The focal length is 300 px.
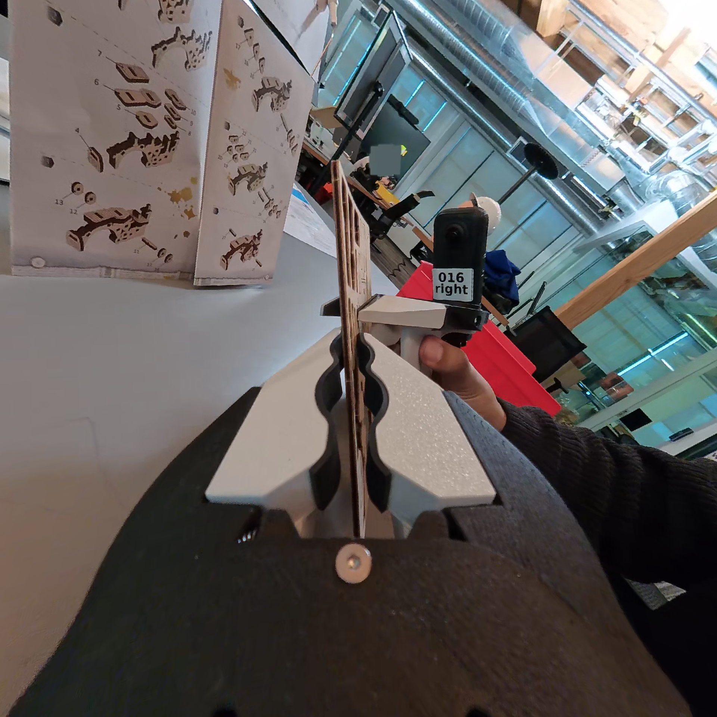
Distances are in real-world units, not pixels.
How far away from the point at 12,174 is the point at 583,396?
5790 millimetres

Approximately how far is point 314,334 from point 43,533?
0.747 ft

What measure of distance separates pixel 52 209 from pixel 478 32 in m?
5.693

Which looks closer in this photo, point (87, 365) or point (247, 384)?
point (87, 365)

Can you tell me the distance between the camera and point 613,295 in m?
2.384

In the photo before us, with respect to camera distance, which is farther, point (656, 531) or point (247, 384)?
point (656, 531)

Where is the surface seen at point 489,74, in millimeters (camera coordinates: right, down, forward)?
(1829, -3963, 4203)

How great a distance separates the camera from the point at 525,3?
3794mm

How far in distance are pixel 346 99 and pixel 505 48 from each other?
4.298 metres

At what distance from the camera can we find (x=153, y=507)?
0.062 metres

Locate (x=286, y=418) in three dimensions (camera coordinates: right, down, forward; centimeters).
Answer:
(-2.0, 1.7, 8.3)

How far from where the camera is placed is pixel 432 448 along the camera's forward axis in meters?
0.075

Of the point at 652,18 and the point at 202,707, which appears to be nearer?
the point at 202,707

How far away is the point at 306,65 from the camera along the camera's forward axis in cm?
25.9

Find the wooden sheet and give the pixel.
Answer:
[349,240]

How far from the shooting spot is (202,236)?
8.19 inches

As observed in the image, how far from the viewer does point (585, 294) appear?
2.457 meters

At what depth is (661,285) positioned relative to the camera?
4730 mm

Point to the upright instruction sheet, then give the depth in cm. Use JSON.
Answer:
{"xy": [116, 136], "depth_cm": 14.5}
